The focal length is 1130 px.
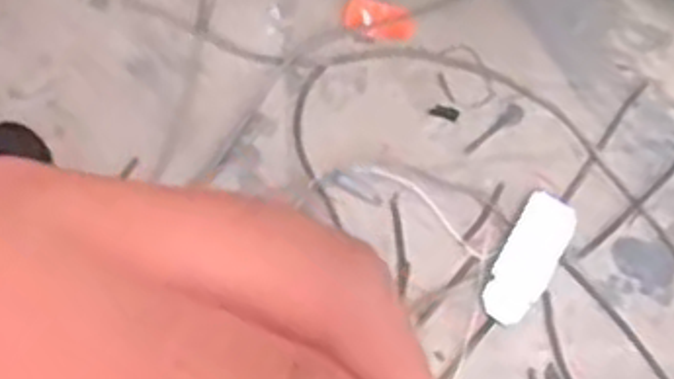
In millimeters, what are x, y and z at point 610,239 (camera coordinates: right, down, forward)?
(187, 34, 802)

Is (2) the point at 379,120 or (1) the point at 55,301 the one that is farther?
(2) the point at 379,120

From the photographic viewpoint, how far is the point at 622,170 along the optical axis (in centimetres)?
81.2

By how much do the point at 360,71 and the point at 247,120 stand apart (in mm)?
88

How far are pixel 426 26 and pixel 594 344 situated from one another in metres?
0.247

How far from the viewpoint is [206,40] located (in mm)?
797

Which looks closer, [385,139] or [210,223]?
[210,223]

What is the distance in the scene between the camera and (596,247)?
0.799 metres

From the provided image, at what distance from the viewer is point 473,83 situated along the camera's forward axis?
2.661 ft

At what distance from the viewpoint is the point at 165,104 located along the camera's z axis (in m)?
0.784

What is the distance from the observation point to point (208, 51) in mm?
794

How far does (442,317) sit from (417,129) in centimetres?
13.0

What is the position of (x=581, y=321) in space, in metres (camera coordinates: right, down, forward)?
(0.163, 0.088, 0.785)

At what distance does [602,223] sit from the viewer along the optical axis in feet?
2.635

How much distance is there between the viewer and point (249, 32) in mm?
796

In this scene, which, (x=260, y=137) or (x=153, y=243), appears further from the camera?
(x=260, y=137)

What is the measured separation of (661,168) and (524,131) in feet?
0.323

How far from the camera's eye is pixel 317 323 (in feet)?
0.459

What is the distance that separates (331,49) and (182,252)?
675 millimetres

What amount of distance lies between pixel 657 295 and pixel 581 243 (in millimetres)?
62

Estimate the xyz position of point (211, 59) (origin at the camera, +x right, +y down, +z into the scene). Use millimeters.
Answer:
(-88, -91, 791)
